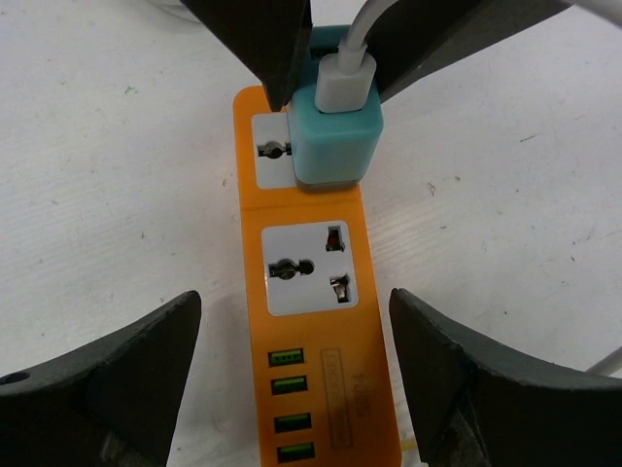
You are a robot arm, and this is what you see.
<question>Is point x=127, y=278 further back in the scene than point x=436, y=365?
A. Yes
B. No</question>
<answer>A.</answer>
<question>What is the depth value of point x=450, y=184?
A. 0.190 metres
B. 0.359 metres</question>
<answer>A.</answer>
<question>Between point x=127, y=278 and point x=413, y=387, what's the distance?
A. 0.264 metres
B. 0.126 metres</question>
<answer>B.</answer>
<question>Estimate the distance between the camera and point x=359, y=229.
A. 0.032 metres
B. 0.145 metres
C. 0.053 metres
D. 0.088 metres</question>
<answer>B.</answer>
<question>Work out which of point x=413, y=387 and point x=141, y=167 is closer to the camera.
A. point x=141, y=167
B. point x=413, y=387</question>
<answer>B.</answer>
<question>From where this photo was taken, how far away is point x=138, y=63?
A. 0.194 metres
B. 0.126 metres</question>
<answer>A.</answer>
<question>Please compute the straight-line distance between point x=138, y=63 and point x=450, y=184.
A. 0.596 metres
B. 0.320 metres
C. 0.171 metres</question>
<answer>C.</answer>
